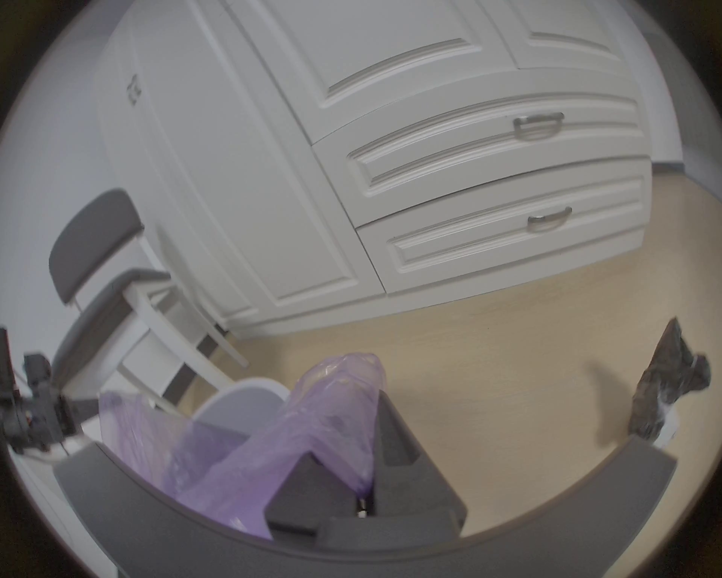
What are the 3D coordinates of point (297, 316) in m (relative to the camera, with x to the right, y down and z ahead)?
(-0.206, 0.088, 0.621)

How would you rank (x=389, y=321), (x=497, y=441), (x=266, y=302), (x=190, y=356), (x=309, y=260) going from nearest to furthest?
(x=497, y=441) < (x=190, y=356) < (x=309, y=260) < (x=389, y=321) < (x=266, y=302)

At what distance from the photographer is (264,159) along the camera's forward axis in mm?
328

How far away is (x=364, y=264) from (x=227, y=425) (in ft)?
1.280

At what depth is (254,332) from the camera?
75.4 cm

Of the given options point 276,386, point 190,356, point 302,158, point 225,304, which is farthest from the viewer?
point 225,304

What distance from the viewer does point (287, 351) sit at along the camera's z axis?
0.616 m

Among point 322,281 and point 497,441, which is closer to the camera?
point 497,441

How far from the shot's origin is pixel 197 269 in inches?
22.71

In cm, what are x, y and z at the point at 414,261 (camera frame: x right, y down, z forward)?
(11.9, -6.2, 41.9)

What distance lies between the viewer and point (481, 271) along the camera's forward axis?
399 mm

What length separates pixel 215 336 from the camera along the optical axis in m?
0.553

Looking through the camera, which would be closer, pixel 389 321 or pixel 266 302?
pixel 389 321

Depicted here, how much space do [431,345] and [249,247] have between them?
1.691ft

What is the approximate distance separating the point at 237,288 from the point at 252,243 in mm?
211

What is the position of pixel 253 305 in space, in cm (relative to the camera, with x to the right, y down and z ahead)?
(-37.5, 5.4, 62.9)

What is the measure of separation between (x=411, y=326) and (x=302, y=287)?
1.015ft

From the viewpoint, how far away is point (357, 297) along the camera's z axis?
0.511 m

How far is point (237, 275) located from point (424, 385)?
597 millimetres

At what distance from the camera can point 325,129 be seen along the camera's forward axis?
28.1cm

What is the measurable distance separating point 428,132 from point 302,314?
0.570 metres

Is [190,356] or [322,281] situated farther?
[322,281]

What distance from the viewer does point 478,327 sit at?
14.85 inches
